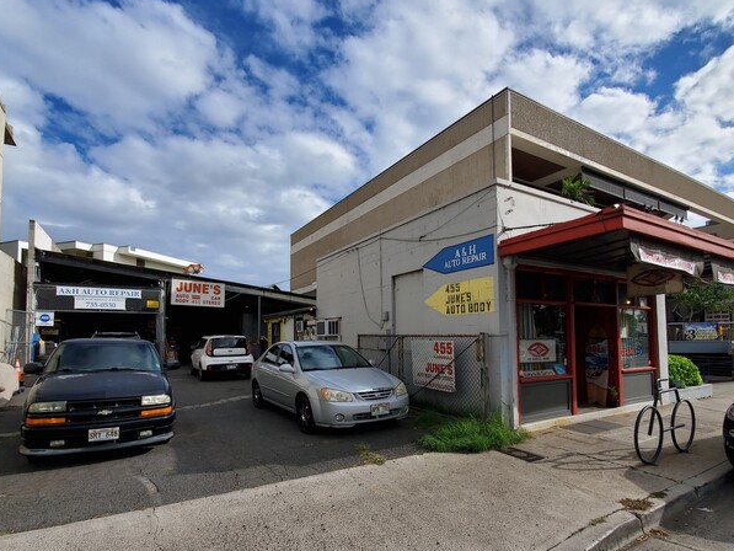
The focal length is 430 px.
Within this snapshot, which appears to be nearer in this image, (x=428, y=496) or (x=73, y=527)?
(x=73, y=527)

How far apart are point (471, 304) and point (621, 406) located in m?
4.05

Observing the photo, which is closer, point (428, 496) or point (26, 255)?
point (428, 496)

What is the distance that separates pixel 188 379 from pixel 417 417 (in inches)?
448

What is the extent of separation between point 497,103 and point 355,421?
1390 cm

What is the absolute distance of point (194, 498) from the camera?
4.29m

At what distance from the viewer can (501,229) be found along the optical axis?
24.8 ft

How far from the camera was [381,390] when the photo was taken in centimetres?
709

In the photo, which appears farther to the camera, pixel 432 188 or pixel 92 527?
pixel 432 188

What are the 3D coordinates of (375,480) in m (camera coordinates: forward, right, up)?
(4.82, 0.10, -2.37)

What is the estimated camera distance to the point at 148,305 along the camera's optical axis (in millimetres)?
19372

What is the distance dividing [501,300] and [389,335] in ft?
11.5

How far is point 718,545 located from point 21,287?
2411cm

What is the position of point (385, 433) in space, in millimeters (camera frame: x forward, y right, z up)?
(7072, 313, -2670)

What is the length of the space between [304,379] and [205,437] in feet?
6.09

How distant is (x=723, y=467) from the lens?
5.30m

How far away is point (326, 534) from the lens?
3.51 m

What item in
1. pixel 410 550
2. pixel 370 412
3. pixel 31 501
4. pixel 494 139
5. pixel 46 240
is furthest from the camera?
pixel 46 240

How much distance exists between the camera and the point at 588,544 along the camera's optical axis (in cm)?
340

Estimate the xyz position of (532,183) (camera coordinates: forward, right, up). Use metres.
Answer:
(20.17, 7.61, 4.12)

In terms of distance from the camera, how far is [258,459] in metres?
5.70

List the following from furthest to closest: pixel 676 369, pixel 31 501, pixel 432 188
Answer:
pixel 432 188
pixel 676 369
pixel 31 501

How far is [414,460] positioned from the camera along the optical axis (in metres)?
5.55
